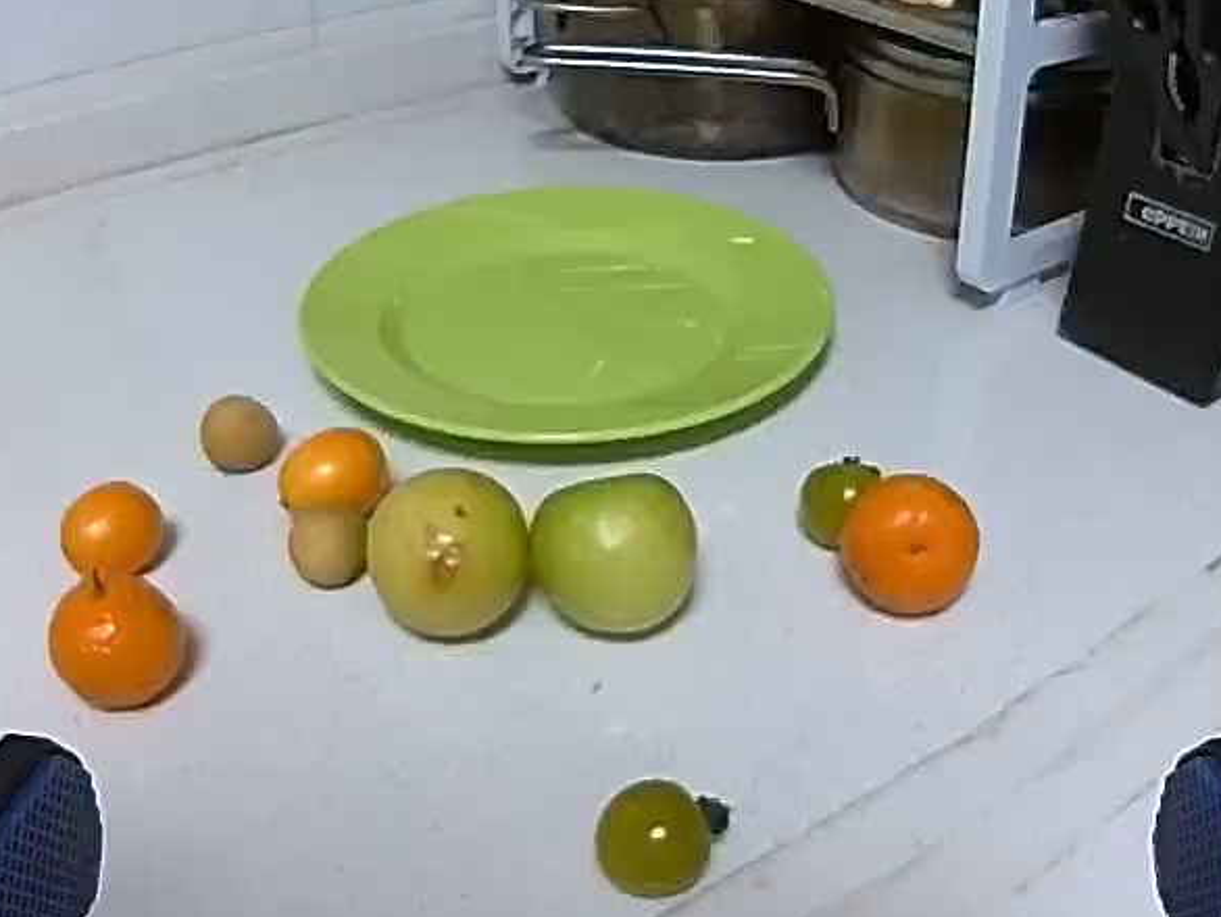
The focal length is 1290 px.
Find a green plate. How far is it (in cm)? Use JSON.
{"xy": [534, 313], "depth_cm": 55.2}
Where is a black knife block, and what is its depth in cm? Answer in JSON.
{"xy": [1207, 276], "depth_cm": 47.7}
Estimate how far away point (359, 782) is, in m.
0.330
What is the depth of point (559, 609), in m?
0.376
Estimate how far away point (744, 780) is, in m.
0.333
